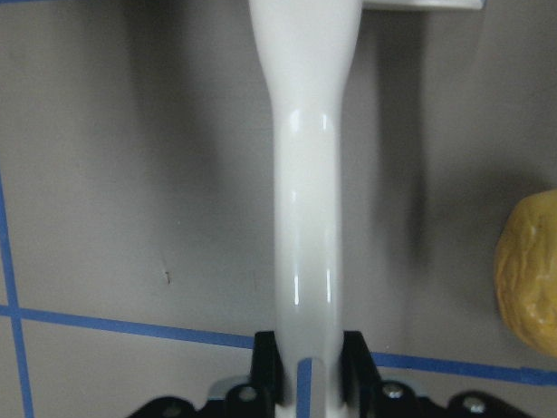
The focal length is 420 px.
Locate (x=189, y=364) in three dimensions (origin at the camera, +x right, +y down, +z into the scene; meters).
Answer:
(-0.067, 0.117, 0.316)

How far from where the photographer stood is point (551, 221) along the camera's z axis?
20.3 cm

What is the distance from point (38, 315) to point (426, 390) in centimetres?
29.9

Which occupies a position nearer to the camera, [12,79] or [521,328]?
[521,328]

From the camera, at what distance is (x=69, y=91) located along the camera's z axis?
0.29 metres

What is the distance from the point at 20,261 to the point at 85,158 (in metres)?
0.11

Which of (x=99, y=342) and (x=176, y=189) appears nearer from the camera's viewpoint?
(x=176, y=189)

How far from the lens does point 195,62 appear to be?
26.4cm

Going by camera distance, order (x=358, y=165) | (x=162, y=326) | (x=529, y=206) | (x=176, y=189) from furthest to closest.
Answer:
1. (x=162, y=326)
2. (x=176, y=189)
3. (x=358, y=165)
4. (x=529, y=206)

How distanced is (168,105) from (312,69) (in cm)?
16.1

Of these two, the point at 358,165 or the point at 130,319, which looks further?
the point at 130,319

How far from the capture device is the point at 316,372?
140 millimetres

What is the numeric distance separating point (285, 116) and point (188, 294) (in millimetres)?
198

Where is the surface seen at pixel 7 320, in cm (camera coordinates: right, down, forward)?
(-22.4, 9.2, 34.6)

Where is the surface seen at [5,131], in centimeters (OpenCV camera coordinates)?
(-20.0, -5.7, 30.6)

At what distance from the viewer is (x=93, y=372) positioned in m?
0.34

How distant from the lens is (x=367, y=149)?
253mm

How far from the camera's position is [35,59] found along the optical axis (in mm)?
288

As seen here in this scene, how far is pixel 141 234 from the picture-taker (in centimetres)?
30.1

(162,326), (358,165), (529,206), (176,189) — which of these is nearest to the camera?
(529,206)

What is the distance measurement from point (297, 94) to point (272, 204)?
0.14 metres

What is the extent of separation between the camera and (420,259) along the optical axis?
0.26 meters

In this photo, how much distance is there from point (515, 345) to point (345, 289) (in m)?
0.11
